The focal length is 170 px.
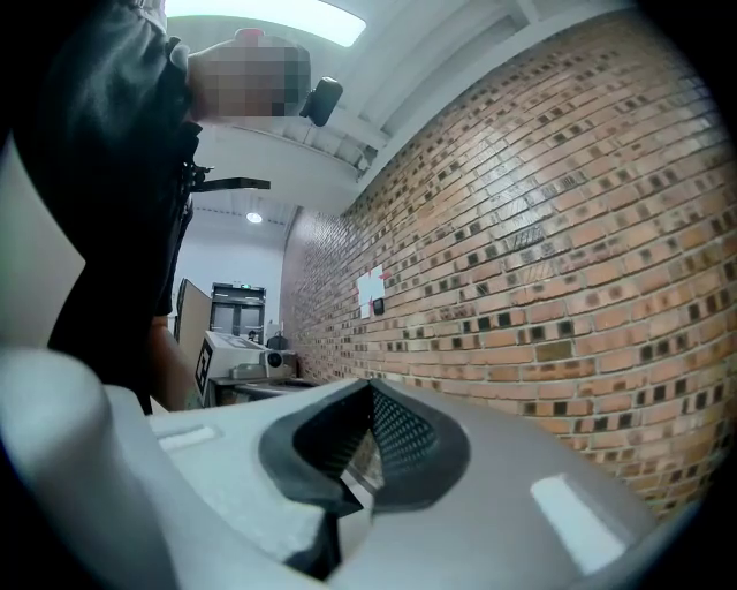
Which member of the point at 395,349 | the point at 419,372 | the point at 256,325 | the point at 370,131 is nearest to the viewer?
the point at 419,372

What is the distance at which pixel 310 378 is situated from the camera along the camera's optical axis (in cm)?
213.9

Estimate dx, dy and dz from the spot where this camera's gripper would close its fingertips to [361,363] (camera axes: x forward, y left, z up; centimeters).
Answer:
(109.5, 5.7, -45.0)

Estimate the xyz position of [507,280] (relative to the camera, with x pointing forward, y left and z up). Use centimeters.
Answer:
(51.0, -47.6, 4.6)

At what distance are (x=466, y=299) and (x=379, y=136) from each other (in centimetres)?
151.2

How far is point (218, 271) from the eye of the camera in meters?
4.316

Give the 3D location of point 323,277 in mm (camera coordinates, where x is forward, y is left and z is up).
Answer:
(2014, 555, 199)

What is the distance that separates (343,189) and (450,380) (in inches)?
66.20

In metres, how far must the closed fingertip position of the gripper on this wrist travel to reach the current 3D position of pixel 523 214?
0.729

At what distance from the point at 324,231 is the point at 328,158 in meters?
0.922

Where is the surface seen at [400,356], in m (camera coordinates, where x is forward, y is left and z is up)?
(0.902, -0.164, -0.340)

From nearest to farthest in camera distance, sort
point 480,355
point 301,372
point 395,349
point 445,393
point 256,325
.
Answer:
point 480,355 → point 445,393 → point 395,349 → point 301,372 → point 256,325

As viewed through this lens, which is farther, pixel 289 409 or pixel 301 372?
pixel 301 372

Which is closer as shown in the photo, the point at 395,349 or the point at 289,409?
the point at 289,409

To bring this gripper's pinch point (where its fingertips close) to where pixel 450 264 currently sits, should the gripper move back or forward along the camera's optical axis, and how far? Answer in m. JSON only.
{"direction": "forward", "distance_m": 0.601}

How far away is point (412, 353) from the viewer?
834mm

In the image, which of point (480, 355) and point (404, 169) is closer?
point (480, 355)

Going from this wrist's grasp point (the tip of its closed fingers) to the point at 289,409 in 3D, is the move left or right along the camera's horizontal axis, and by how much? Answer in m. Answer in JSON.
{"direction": "left", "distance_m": 0.028}

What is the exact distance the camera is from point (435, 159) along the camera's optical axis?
79.1 centimetres

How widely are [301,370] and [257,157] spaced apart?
2.838m

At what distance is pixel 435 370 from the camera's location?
0.710m

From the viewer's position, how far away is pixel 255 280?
4.840 metres

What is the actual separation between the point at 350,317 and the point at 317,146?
169.0 cm

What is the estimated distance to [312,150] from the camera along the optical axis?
4.563 feet

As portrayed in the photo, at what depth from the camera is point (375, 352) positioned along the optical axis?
107.6cm

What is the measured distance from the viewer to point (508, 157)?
0.479 m

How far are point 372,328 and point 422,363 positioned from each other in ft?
1.424
